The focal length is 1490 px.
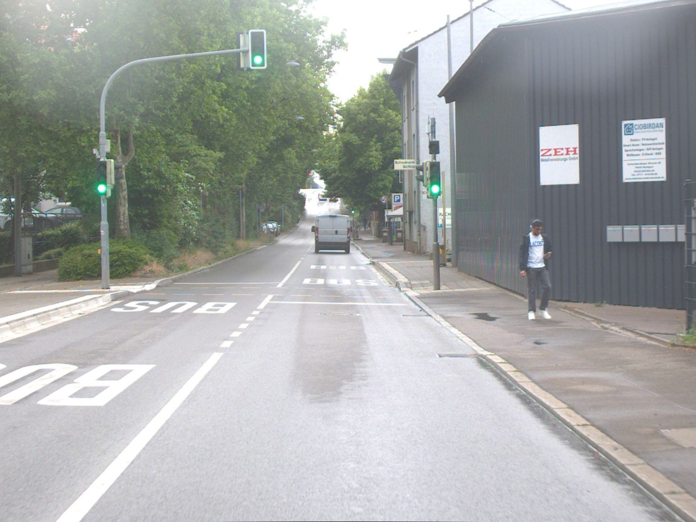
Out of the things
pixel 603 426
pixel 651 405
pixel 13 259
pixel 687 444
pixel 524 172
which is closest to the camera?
pixel 687 444

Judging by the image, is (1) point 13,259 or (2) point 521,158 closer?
(2) point 521,158

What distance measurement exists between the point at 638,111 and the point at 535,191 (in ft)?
11.6

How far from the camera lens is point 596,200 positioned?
99.3 feet

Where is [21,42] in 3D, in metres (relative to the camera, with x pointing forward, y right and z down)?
(42.66, -9.38, -6.22)

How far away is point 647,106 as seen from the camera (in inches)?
1155

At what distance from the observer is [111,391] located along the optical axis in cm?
1420

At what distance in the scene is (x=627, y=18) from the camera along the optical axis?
1116 inches

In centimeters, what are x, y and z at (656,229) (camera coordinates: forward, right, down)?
(2912, 602, -61)

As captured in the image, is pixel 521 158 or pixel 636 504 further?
pixel 521 158

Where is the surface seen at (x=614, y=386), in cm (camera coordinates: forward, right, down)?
(1418, 253, 118)

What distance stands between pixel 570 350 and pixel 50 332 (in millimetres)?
7628

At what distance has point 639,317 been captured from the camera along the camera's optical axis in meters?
26.9

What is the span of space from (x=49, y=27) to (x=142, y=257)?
10119mm

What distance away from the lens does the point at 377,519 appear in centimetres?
807

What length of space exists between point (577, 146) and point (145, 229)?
810 inches

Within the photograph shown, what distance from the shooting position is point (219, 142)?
6812 centimetres

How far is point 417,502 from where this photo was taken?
28.1 ft

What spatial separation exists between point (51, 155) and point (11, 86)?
18.4 feet

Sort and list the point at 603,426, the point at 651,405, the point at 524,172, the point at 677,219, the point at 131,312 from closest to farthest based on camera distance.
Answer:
the point at 603,426 → the point at 651,405 → the point at 131,312 → the point at 677,219 → the point at 524,172

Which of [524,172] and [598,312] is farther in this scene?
[524,172]

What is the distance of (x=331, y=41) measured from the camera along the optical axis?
7055cm

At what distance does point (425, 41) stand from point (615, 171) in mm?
43268
